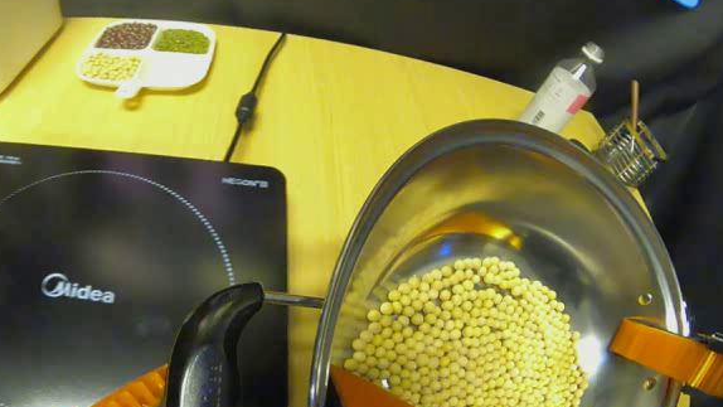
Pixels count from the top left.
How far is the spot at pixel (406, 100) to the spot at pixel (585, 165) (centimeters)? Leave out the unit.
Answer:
32.1
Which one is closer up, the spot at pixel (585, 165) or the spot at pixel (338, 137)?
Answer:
spot at pixel (585, 165)
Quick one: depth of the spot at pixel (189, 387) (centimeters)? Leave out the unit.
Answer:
9.5
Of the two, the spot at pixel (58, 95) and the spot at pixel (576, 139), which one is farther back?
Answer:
spot at pixel (576, 139)
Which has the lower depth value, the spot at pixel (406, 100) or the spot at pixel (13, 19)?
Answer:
spot at pixel (13, 19)
